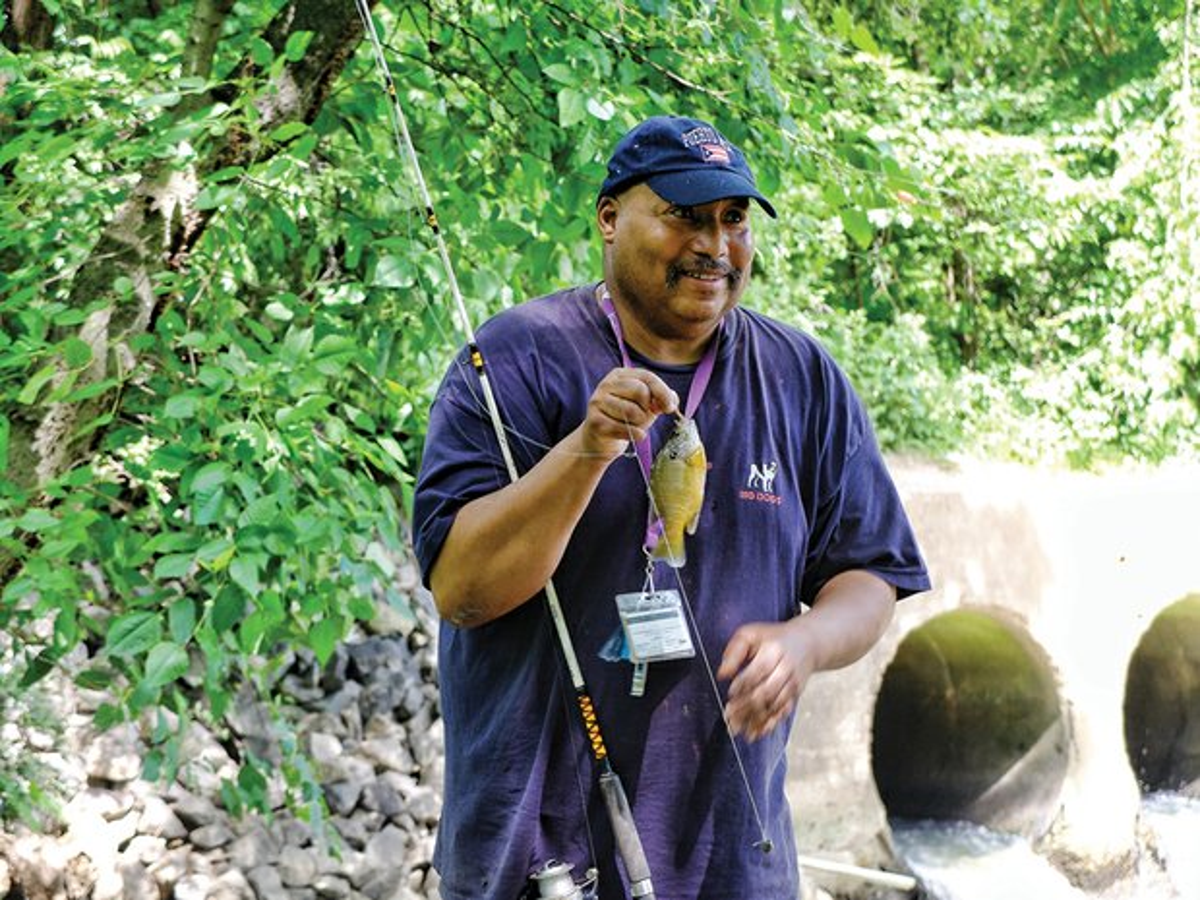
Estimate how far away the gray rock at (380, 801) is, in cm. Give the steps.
Edges: (360, 799), (404, 799)
Real span ≈ 18.0 cm
Span in pixels = 404 − 360 = 44 px
Focal length ≈ 1490 px
Depth = focal length × real span ÷ span in pixels = 1490 × 18.0 ÷ 44 = 609.5 cm
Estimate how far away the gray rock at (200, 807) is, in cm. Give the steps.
Edges: (175, 786), (219, 822)
Real span ≈ 20.7 cm
Span in pixels = √((219 − 175)² + (822 − 786)²) = 57 px
Depth = focal length × real span ÷ span in pixels = 1490 × 20.7 ÷ 57 = 541.1 cm
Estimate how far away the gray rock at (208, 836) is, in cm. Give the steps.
Edges: (190, 842), (232, 832)
Real span ≈ 16.0 cm
Span in pixels = √((232 − 190)² + (842 − 832)²) = 43 px
Depth = focal length × real span ÷ span in pixels = 1490 × 16.0 ÷ 43 = 554.4 cm
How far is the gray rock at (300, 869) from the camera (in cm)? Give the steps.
Edges: (297, 846), (297, 887)
Real span ≈ 15.4 cm
Span in pixels = 887 − 846 = 41 px
Depth = focal length × real span ÷ span in pixels = 1490 × 15.4 ÷ 41 = 559.7 cm
